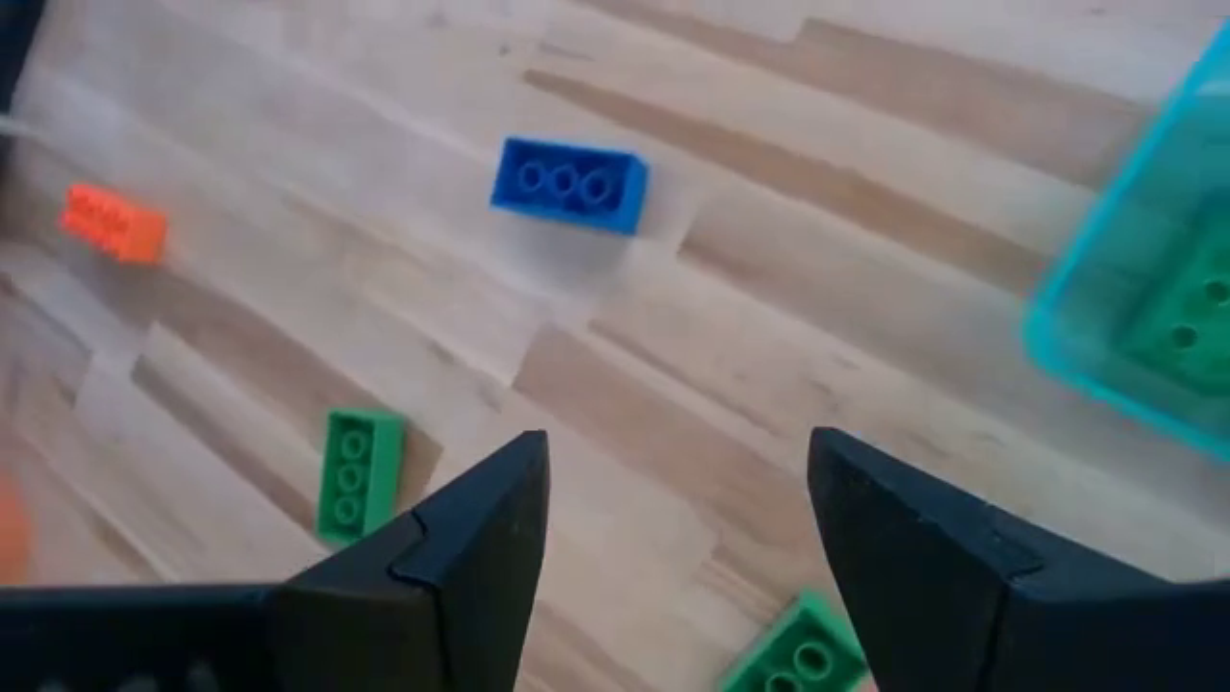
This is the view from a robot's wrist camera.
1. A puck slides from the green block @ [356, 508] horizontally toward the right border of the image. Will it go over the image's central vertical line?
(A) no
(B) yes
B
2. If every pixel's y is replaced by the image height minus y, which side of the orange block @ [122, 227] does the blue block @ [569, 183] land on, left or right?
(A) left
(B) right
B
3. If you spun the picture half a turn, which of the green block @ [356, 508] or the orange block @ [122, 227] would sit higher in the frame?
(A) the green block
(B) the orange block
A
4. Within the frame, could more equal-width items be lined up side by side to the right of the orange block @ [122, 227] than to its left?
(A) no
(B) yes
B
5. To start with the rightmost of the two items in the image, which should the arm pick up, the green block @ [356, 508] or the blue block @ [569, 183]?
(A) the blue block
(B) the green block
A
